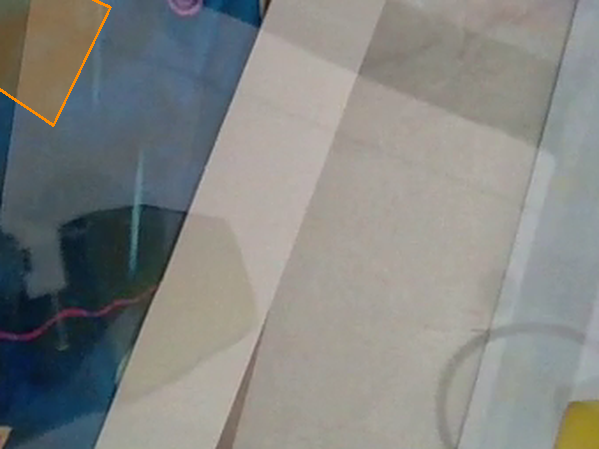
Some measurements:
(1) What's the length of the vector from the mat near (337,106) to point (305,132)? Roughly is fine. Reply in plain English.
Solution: I'd say 11 mm.
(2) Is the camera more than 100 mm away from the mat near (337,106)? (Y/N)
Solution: Y
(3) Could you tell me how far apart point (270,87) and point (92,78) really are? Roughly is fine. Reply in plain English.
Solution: ~36 mm
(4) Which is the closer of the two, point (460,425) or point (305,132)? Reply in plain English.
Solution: Closer: point (305,132)
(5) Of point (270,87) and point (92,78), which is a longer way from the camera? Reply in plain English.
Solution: Point (270,87), it's more distant.
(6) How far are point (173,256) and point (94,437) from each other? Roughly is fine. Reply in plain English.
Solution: Roughly 35 mm.
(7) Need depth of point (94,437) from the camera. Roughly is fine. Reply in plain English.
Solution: Roughly 121 mm from the viewpoint.
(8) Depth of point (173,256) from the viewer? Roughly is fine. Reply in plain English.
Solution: 125 mm or so.
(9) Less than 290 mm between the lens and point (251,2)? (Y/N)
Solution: Y
